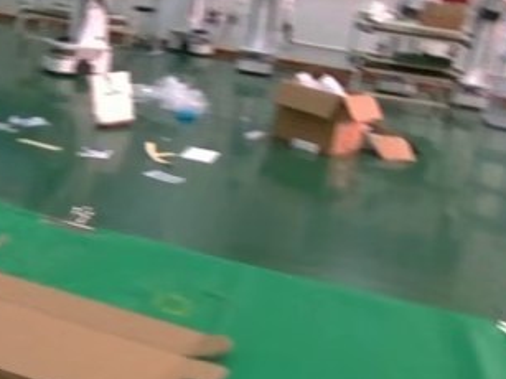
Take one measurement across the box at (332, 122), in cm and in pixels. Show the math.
Physical span ≈ 62.5 cm
Edge pixels: (276, 112), (365, 128)
Apparent span = √((365 - 276)² + (128 - 112)²) = 90 px
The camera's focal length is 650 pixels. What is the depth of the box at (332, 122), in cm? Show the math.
Depth = focal length · physical span / apparent span = 650 · 62.5 / 90 = 451.4 cm
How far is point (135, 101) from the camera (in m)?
5.139
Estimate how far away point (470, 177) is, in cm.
438.5
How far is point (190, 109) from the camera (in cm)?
495.8
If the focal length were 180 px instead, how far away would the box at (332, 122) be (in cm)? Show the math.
Depth = focal length · physical span / apparent span = 180 · 62.5 / 90 = 125.0 cm
